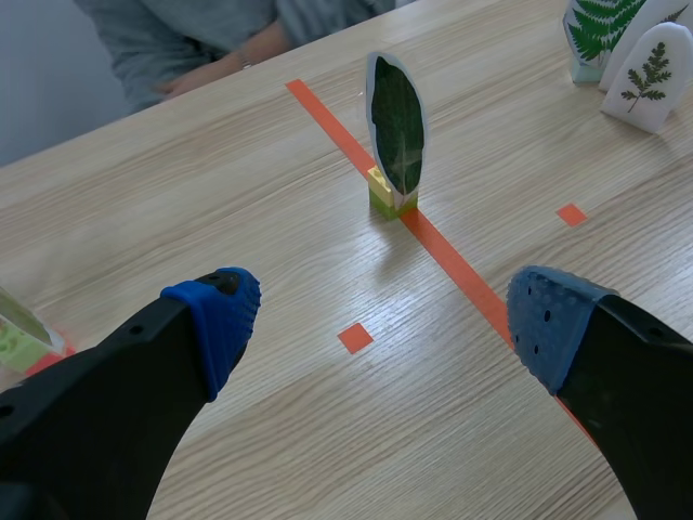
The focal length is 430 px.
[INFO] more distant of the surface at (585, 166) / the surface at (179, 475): The surface at (585, 166)
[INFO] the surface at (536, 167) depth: 39 cm
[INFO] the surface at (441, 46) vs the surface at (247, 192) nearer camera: The surface at (247, 192)
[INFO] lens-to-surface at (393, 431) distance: 28 cm
